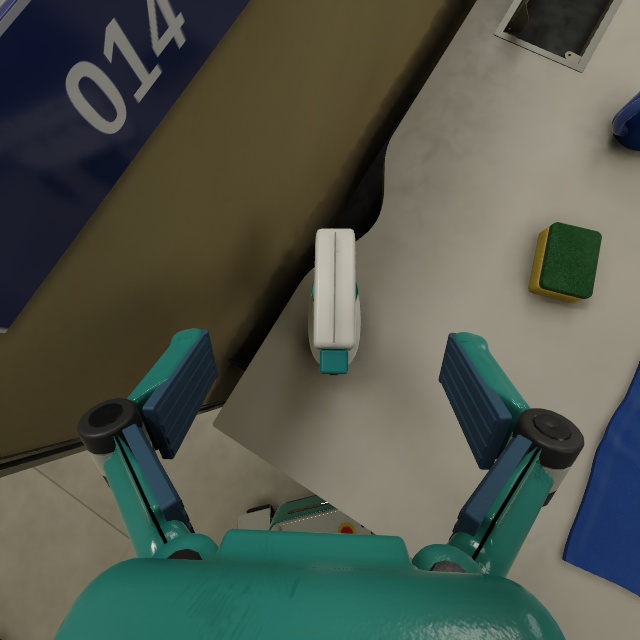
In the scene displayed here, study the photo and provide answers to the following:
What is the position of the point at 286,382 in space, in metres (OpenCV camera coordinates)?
(-0.046, 0.086, 0.441)

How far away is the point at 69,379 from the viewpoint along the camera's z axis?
0.685 ft

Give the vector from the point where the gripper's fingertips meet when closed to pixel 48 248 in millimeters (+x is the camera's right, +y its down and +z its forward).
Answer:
(-125, -46, 8)

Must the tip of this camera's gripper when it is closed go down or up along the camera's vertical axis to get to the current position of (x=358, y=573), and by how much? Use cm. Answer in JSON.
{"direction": "down", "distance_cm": 2.4}

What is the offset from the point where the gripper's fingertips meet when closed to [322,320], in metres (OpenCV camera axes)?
(-0.001, -0.014, 0.044)

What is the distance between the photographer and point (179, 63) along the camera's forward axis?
0.502 feet

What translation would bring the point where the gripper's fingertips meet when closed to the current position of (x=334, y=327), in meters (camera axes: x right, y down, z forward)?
(0.005, -0.010, 0.041)

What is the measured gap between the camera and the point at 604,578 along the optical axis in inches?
15.07

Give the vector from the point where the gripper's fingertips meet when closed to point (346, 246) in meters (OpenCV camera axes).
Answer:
(0.013, -0.058, 0.053)

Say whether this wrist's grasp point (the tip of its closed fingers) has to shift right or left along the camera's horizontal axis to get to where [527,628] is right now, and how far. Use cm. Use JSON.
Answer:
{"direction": "right", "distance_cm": 2.4}

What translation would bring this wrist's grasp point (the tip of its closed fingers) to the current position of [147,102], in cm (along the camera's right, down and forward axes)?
(-8.3, -11.6, 1.3)

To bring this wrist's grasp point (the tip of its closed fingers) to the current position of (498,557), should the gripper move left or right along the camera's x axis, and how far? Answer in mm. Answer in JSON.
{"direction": "right", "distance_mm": 34}

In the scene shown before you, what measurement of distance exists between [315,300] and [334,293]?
12mm

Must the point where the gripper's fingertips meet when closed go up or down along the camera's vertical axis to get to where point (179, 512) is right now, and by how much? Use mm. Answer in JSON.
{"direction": "down", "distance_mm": 29}

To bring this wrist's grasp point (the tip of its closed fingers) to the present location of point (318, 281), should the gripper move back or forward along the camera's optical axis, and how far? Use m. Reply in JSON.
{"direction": "forward", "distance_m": 0.050}

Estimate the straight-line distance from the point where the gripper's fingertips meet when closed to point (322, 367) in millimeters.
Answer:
44

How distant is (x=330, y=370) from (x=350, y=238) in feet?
0.258

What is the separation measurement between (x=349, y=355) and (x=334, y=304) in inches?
6.08

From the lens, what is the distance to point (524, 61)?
50.5 cm

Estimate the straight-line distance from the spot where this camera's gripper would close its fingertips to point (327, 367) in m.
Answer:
0.044
